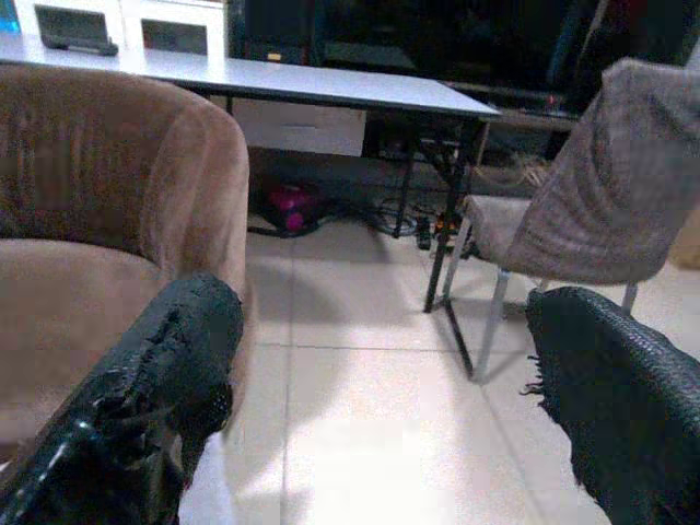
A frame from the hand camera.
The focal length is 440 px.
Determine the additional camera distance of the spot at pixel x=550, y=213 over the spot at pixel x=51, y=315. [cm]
24.5 centimetres.
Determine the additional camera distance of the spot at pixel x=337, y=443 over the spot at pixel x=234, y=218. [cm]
25.6 centimetres.
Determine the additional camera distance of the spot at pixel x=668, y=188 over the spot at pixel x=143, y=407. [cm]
82.3 centimetres.
